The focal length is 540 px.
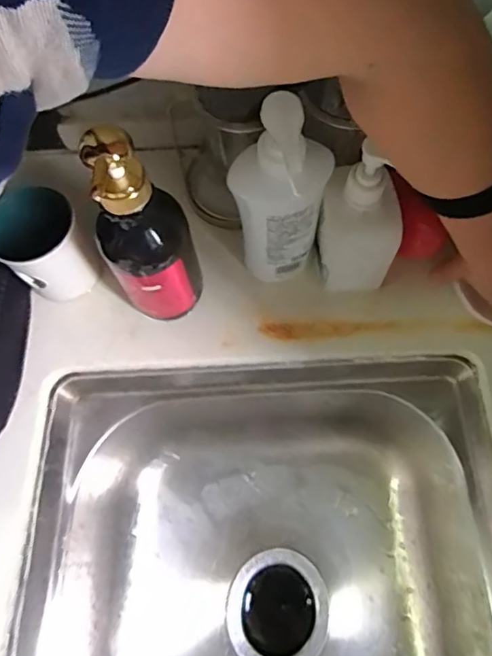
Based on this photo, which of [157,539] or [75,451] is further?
[157,539]

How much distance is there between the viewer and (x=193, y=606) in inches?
26.59

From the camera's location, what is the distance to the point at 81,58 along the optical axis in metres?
0.17

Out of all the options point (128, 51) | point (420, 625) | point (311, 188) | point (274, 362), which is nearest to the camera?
point (128, 51)

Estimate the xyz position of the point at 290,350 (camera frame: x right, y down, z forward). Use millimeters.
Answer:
(43, 14, 524)

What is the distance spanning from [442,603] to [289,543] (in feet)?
0.55

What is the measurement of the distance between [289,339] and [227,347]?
5.8cm

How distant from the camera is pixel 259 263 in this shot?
503 mm

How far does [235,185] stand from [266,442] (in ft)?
1.28

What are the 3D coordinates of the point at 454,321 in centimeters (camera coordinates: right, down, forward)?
(20.3, -1.1, 52.2)

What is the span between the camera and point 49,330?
53.1 cm

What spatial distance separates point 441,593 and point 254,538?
0.20m

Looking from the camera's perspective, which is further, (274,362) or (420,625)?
(420,625)

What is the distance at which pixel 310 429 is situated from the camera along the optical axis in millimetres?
681

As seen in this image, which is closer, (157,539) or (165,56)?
(165,56)

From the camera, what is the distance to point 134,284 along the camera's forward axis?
43.8 cm

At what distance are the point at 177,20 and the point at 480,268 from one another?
11.94 inches

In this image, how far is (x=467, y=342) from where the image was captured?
1.720 feet

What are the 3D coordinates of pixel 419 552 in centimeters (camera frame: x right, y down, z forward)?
(19.2, 22.9, 65.6)

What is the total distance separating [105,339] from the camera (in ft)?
1.74

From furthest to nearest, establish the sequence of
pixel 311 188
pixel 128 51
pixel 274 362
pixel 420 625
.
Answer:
pixel 420 625 → pixel 274 362 → pixel 311 188 → pixel 128 51

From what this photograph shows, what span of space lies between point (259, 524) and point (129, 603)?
0.499ft

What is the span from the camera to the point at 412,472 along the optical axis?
0.64 meters
